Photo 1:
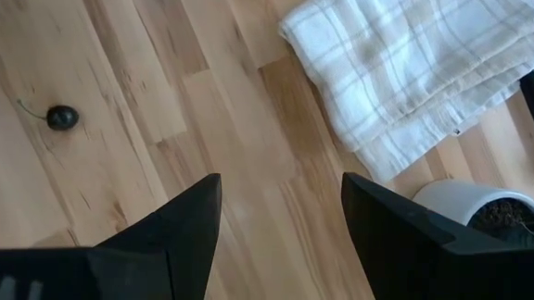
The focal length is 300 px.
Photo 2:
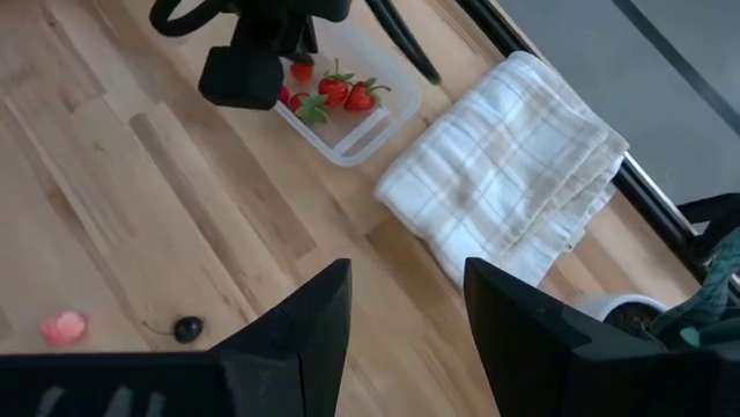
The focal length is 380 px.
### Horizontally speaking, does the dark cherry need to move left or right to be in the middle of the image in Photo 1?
Right

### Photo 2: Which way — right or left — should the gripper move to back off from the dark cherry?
Right

